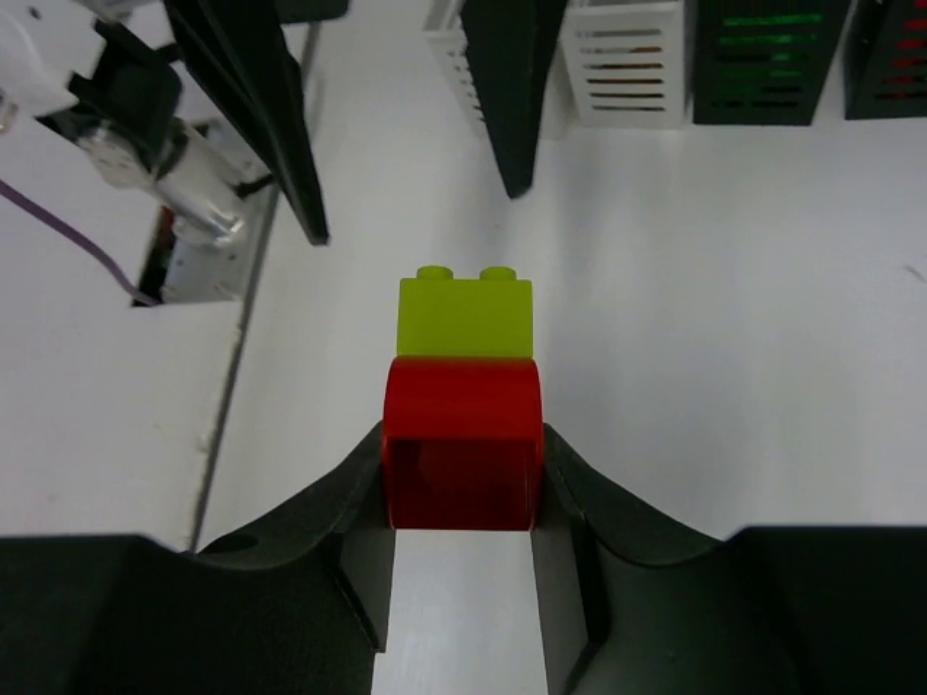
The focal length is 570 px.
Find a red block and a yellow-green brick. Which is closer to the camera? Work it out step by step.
Red block: at (464, 442), depth: about 11.4 cm
Yellow-green brick: at (465, 314), depth: about 13.4 cm
Compare the depths: 11.4 < 13.4
Closer: red block
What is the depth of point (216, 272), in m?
0.492
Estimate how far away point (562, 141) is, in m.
0.431
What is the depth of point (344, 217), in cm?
47.8
